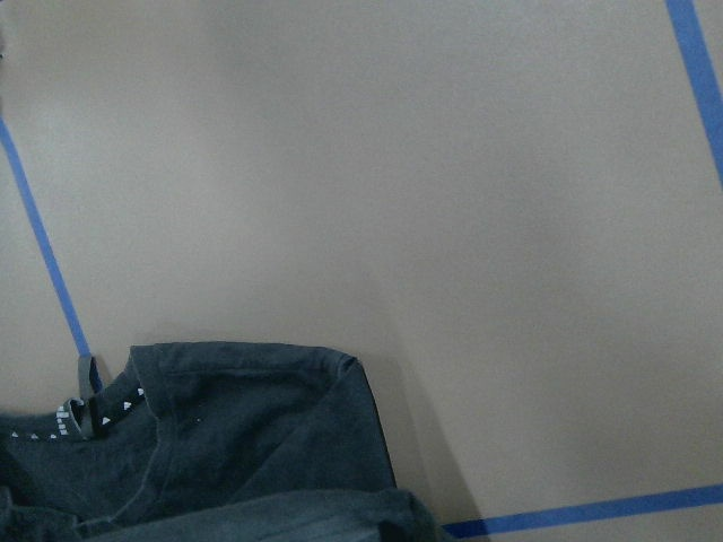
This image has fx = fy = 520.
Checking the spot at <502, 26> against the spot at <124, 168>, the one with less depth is the spot at <502, 26>.
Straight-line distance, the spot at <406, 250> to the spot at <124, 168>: 19.1 cm.
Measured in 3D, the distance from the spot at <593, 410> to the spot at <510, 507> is 7.2 cm.
